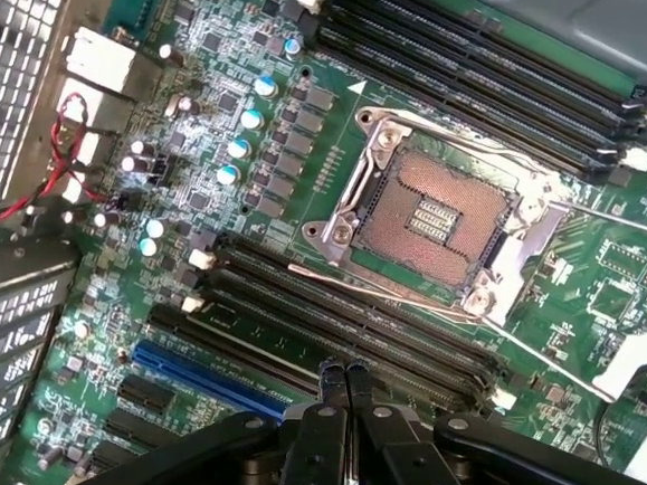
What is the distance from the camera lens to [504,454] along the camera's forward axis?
0.294 feet

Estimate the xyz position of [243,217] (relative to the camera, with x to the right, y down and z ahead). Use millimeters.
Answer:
(-37, -12, 202)

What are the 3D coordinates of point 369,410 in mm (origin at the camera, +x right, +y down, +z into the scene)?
(12, 44, 114)

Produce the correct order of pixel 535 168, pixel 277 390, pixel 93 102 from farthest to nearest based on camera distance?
pixel 277 390, pixel 535 168, pixel 93 102

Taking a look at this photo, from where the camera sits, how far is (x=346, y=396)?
0.419 ft

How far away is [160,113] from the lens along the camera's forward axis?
0.645 ft

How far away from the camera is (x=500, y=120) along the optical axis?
190 mm

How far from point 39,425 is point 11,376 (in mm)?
39

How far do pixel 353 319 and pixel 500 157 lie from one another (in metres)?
0.097

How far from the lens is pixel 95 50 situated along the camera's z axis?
0.541ft

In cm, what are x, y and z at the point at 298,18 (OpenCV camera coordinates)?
(-1.0, -9.3, 18.3)

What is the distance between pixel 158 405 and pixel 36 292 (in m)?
0.075

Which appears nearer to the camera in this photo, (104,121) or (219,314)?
(104,121)

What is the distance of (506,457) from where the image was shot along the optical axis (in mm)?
89

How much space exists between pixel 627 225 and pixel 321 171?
13.8 cm

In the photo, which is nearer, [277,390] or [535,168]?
[535,168]

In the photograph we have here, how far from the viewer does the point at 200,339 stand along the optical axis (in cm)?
20.1

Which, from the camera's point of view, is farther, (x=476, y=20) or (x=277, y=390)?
(x=277, y=390)

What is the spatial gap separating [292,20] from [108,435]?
0.719ft

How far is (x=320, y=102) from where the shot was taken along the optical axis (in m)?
0.188

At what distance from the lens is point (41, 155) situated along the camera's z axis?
17.7 cm

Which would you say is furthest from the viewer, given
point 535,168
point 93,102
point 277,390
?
point 277,390

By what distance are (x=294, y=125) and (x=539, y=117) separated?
104 mm
